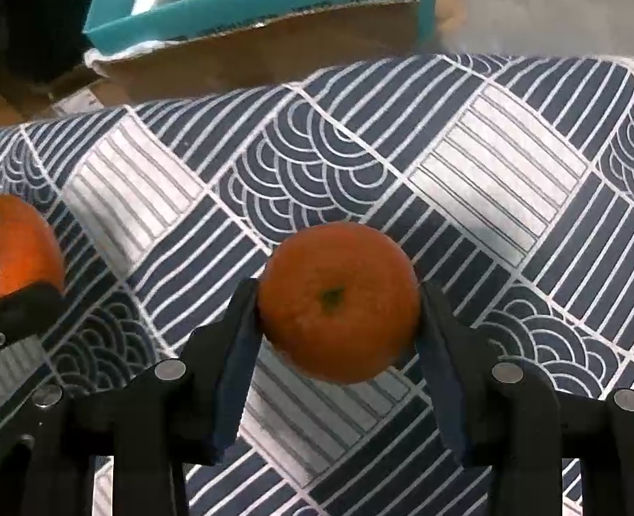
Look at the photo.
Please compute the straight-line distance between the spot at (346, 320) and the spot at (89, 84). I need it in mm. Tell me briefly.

The 3D distance between the spot at (346, 320) and the spot at (89, 84) comes to 663 mm.

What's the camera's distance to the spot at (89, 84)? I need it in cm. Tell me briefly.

The range from the camera to the spot at (89, 84) is 56.8 cm.

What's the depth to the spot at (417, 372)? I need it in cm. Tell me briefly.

The range from the camera to the spot at (417, 372) is 18.9 cm.

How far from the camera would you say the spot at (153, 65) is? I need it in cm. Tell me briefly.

The z-distance from the camera to the spot at (153, 65) is 37.6 cm.

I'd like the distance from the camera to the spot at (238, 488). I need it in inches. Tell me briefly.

The z-distance from the camera to the spot at (238, 488) is 7.2 in.

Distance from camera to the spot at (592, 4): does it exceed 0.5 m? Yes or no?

Yes

